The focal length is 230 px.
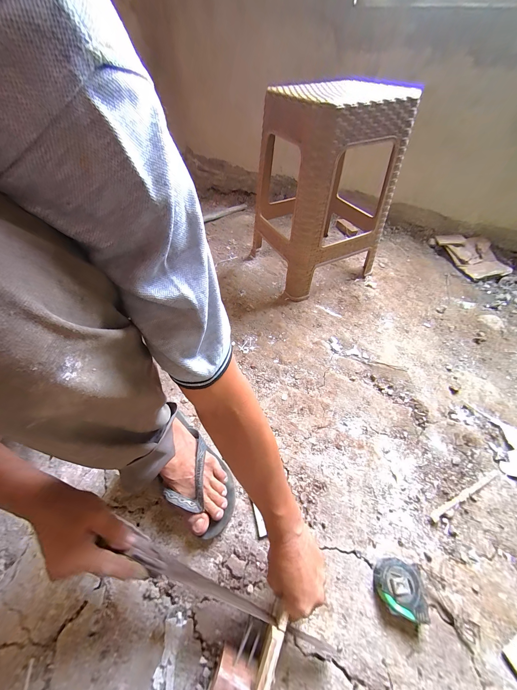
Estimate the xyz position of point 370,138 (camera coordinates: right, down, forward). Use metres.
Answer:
(0.261, -0.480, 0.535)

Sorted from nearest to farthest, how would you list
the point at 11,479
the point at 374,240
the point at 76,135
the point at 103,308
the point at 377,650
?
the point at 76,135 → the point at 103,308 → the point at 11,479 → the point at 377,650 → the point at 374,240

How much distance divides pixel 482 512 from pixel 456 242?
3.379ft

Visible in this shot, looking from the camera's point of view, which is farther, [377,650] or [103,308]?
[377,650]

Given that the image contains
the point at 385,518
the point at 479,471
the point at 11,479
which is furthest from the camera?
the point at 479,471

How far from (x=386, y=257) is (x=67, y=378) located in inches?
44.24

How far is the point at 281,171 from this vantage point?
117.9 centimetres

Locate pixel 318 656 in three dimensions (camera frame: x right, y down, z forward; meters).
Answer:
(0.090, 0.468, 0.345)

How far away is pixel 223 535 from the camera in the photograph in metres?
0.433

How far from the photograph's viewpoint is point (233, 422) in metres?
0.261

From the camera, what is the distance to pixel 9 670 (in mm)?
336

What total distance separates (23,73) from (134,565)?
17.76 inches

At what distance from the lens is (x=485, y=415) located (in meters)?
0.577

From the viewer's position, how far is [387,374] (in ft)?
2.091

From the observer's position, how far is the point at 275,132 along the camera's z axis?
0.580m

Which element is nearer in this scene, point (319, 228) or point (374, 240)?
point (319, 228)

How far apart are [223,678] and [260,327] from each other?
644 mm

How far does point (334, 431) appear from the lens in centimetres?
55.0

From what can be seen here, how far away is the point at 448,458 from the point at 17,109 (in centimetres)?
77.1

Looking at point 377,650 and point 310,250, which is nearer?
point 377,650

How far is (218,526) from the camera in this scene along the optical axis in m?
0.423

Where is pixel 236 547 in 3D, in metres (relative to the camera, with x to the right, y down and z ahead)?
(-0.040, 0.375, 0.425)

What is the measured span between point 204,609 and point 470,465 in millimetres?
605
